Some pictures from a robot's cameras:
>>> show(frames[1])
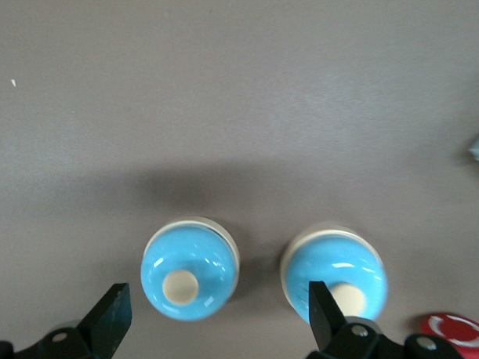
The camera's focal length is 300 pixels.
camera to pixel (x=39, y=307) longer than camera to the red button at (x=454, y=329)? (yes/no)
Yes.
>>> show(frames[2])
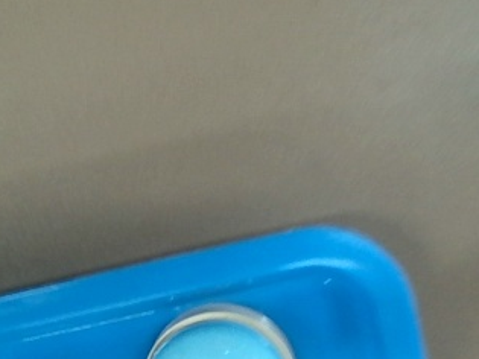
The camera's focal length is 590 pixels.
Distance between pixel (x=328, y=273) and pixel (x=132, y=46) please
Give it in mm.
That's roughly 121 millimeters.
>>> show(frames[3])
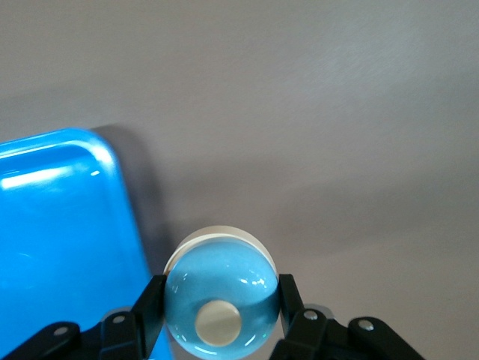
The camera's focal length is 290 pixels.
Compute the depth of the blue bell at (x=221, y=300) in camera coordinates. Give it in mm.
That's 123 millimeters.
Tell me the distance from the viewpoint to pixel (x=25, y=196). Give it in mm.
Depth: 271 millimeters.
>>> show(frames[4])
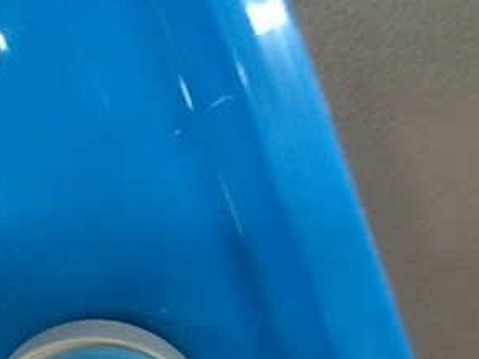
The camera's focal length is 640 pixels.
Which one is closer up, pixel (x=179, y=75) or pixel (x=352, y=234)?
Looks like pixel (x=352, y=234).
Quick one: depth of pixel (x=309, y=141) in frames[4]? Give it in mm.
133 millimeters from the camera.
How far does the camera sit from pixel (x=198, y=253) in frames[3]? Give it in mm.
Pixel (x=198, y=253) in frames[3] sits about 136 millimeters away.
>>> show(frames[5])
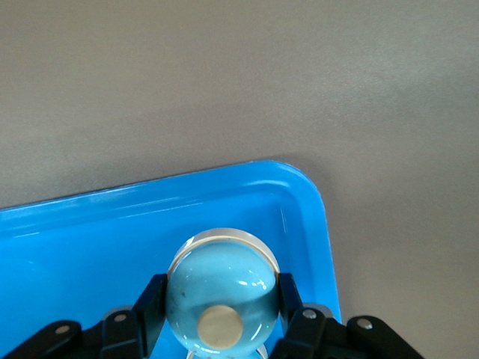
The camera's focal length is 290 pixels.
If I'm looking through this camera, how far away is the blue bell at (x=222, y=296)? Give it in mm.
I'd say 129 millimeters.
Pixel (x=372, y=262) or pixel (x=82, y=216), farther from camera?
Pixel (x=372, y=262), it's more distant.
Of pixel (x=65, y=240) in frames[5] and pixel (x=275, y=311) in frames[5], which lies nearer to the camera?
Looks like pixel (x=275, y=311) in frames[5].
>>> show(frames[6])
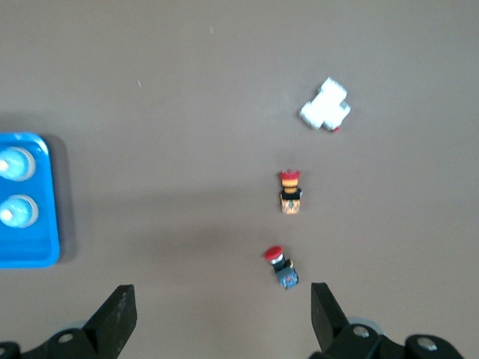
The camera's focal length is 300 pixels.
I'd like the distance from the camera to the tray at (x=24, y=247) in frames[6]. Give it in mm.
616 millimeters, roughly.
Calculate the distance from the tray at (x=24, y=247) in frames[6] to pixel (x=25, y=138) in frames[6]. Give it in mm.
Roughly 229 millimeters in a straight line.
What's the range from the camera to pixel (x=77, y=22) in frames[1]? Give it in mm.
Its depth is about 197 millimeters.
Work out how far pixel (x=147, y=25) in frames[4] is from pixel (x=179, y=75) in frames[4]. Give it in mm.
It's about 14 millimeters.
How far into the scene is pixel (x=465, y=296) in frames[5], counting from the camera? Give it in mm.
Close to 219 millimeters.
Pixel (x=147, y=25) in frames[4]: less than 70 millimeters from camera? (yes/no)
No.
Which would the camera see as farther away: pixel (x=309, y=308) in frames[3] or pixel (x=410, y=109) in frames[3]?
That would be pixel (x=410, y=109) in frames[3].
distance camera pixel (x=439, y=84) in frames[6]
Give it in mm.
The depth is 537 millimeters.
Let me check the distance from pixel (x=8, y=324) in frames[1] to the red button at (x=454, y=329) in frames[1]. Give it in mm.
Just about 304 millimeters.
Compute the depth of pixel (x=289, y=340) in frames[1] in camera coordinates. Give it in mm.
Roughly 210 millimeters from the viewpoint.
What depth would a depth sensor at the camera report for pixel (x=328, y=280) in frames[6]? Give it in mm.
I'd estimate 594 millimeters.
